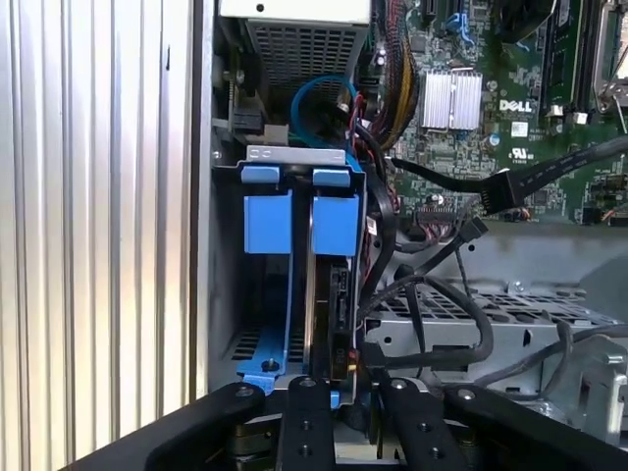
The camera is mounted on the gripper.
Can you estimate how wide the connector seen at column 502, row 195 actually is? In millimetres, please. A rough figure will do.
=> 14
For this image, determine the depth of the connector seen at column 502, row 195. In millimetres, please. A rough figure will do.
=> 141
